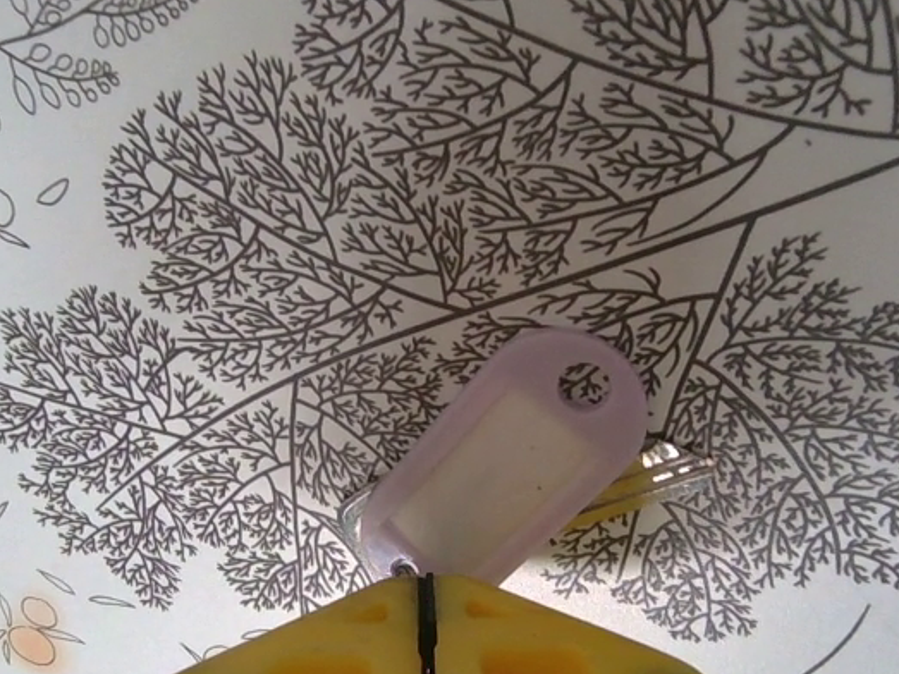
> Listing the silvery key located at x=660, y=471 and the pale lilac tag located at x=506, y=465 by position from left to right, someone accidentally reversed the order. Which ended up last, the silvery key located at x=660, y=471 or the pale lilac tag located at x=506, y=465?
The pale lilac tag.
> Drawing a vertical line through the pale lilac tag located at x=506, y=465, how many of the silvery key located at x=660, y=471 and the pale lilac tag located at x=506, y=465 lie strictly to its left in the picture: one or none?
None.
